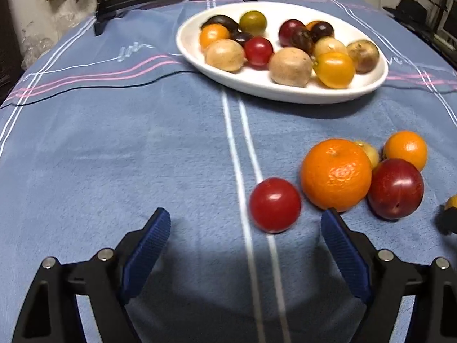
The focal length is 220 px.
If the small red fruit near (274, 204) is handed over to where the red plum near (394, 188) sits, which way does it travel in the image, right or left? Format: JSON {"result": "right"}
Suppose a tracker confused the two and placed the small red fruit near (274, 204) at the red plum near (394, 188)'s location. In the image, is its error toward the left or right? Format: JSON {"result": "right"}
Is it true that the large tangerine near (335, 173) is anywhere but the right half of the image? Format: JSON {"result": "no"}
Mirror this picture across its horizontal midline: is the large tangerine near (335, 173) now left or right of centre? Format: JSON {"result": "right"}
